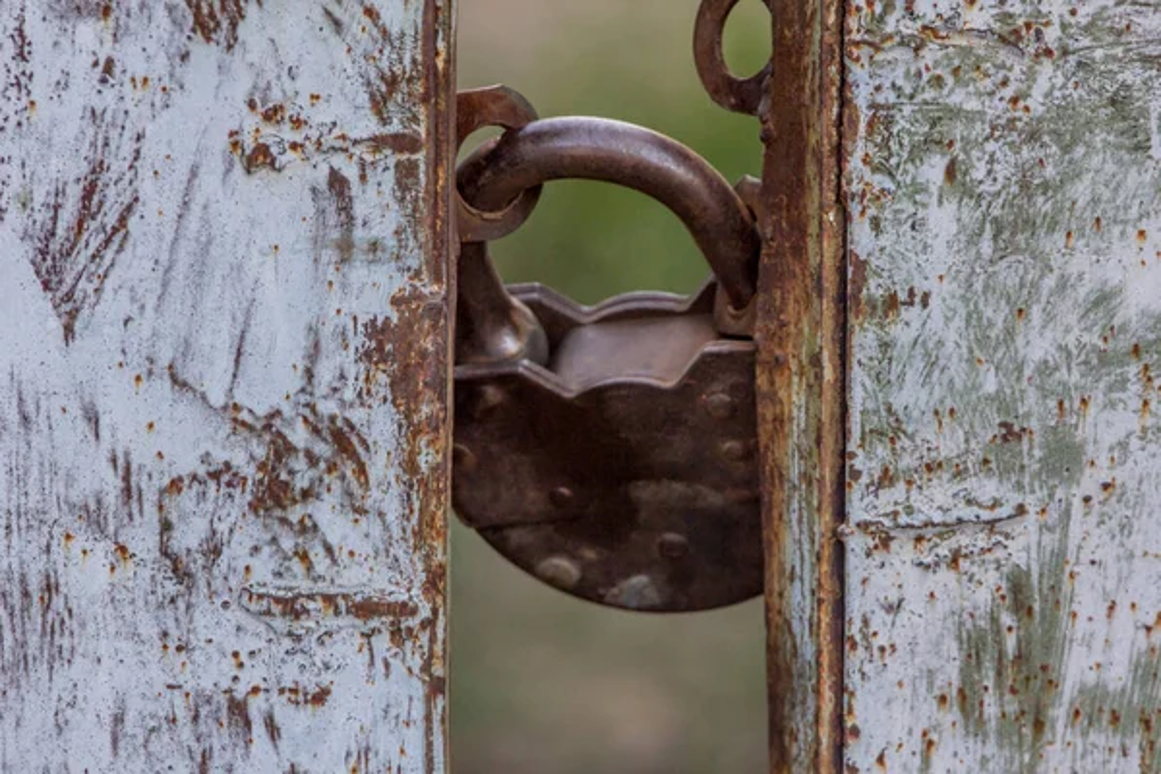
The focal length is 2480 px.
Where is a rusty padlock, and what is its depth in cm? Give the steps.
Location: (608, 386)
Opposite edges: (565, 119), (651, 610)
Size in pixels = sqrt((651 - 565)^2 + (610 - 119)^2) = 498 px
Physical size ≈ 12.8 cm
Distance from the camera = focal length * physical size / size in pixels = 2480 * 12.8 / 498 = 63.7 cm
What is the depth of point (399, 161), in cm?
55.6
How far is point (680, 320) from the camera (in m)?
0.652
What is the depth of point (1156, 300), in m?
0.577
